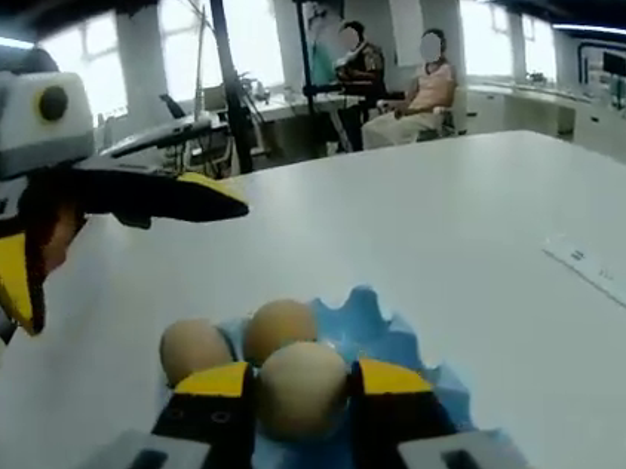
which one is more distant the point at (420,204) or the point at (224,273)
The point at (420,204)
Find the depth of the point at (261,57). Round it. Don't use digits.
Three hundred sixty-seven centimetres
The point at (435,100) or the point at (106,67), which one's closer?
The point at (435,100)
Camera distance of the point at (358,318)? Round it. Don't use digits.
Twenty centimetres
